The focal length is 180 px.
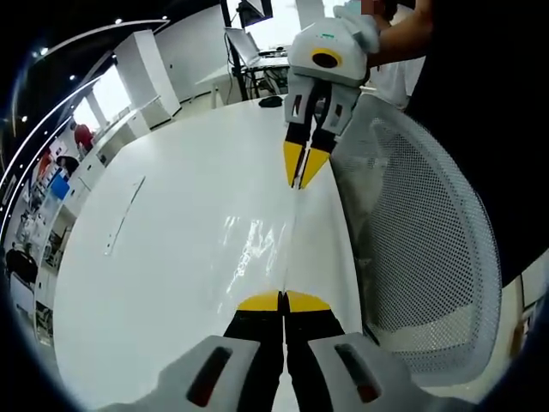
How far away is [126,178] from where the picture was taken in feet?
1.77

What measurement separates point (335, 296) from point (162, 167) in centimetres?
60.1

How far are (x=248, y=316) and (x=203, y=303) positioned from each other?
0.22 m

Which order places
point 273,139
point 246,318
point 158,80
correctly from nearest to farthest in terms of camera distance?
point 246,318, point 273,139, point 158,80

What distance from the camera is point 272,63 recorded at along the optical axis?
64.6cm

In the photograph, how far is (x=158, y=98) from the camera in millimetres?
2258

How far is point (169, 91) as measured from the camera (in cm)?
259.1

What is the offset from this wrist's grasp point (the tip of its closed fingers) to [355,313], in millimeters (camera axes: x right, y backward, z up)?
(105, -79, -94)

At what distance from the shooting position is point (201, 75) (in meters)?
2.93

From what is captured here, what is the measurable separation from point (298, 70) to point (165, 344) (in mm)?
433

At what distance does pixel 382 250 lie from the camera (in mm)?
246

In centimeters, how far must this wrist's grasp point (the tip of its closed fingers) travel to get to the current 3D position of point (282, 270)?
14.4

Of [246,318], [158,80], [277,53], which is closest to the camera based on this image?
[246,318]

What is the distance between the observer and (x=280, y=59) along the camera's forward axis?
703 mm

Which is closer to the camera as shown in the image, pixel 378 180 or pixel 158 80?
pixel 378 180

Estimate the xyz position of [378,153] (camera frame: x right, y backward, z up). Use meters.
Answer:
(0.175, -0.282, 0.097)

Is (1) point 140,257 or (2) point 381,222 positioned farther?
(1) point 140,257

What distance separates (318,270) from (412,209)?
0.16 m

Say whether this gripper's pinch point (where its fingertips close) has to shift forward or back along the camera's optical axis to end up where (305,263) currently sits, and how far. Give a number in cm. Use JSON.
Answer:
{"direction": "forward", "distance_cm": 13.7}

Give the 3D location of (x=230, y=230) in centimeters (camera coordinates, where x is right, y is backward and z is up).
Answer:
(-8.9, -31.8, -4.1)

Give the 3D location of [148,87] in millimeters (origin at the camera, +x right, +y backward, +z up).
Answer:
(-2368, -2101, 2171)

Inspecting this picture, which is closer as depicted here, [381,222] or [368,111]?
[381,222]

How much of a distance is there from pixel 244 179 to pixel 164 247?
0.746 feet

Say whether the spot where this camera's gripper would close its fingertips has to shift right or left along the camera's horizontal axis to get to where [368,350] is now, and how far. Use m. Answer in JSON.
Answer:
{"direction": "right", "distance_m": 0.034}

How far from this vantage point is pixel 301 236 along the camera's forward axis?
29.1cm

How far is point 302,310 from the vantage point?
0.08 meters

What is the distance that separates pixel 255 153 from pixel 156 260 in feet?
1.12
